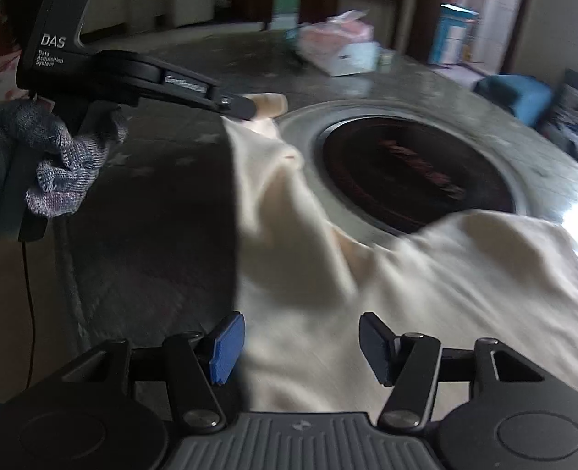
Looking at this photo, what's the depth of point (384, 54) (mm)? 594mm
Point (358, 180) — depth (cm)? 30.8cm
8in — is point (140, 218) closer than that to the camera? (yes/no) no
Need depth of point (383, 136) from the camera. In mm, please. 374mm
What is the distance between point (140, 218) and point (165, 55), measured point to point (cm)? 46.1cm
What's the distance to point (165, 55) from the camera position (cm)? 55.1cm
